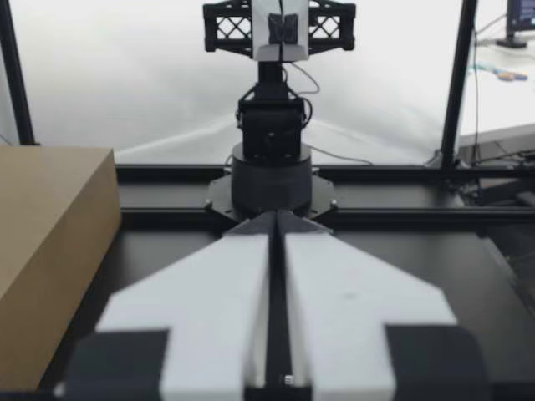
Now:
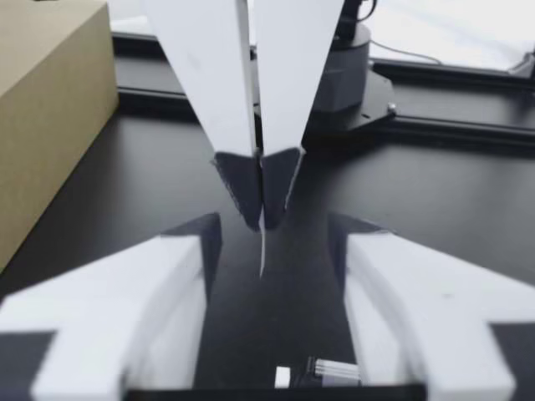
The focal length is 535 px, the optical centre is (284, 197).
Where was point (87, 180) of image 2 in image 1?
[106, 282]
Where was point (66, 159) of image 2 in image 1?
[90, 268]
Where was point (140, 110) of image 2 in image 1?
[139, 226]
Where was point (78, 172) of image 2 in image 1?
[99, 278]
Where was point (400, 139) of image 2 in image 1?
[343, 227]
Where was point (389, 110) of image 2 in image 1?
[331, 205]
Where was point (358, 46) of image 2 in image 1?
[303, 160]
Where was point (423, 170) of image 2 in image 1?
[361, 248]
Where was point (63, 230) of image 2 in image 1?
[94, 321]
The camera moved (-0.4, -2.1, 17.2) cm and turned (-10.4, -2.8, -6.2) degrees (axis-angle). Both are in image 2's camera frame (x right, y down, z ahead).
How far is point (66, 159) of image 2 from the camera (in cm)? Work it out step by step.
Same point in image 1: (90, 268)
Lens distortion: small
Without the rotation = (90, 268) rotated by (10.4, 2.8, 6.2) degrees = (119, 151)
Parallax in x = 119 − 66 = 53 px
Pixels from centre = 119 − 284 = -165 px
Depth = (focal length × move right − pixels from centre × move ahead) ÷ parallax = (535 × (-0.4) − (-165) × 17.2) ÷ 53 = (-214 − (-2838)) ÷ 53 = 2624 ÷ 53 = 49.5 cm
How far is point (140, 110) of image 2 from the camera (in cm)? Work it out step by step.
Same point in image 1: (139, 226)
Lens distortion: small
Without the rotation = (139, 226) rotated by (10.4, 2.8, 6.2) degrees = (169, 114)
Parallax in x = 169 − 140 = 29 px
Pixels from centre = 169 − 284 = -115 px
Depth = (focal length × move right − pixels from centre × move ahead) ÷ parallax = (535 × (-0.4) − (-115) × 17.2) ÷ 29 = (-214 − (-1978)) ÷ 29 = 1764 ÷ 29 = 60.8 cm
